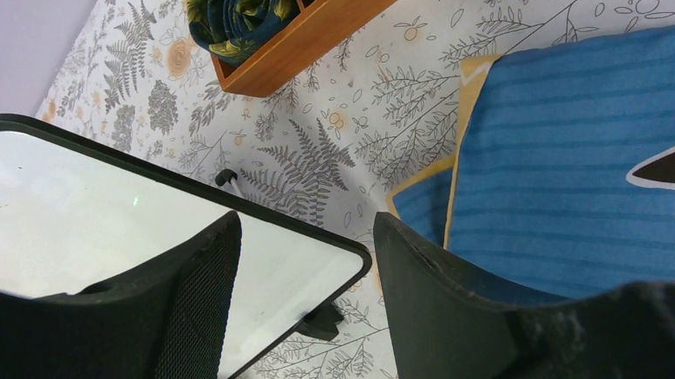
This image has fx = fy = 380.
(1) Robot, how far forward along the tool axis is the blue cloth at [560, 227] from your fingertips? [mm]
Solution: Around 16 millimeters.
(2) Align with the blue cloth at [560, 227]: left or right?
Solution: Right.
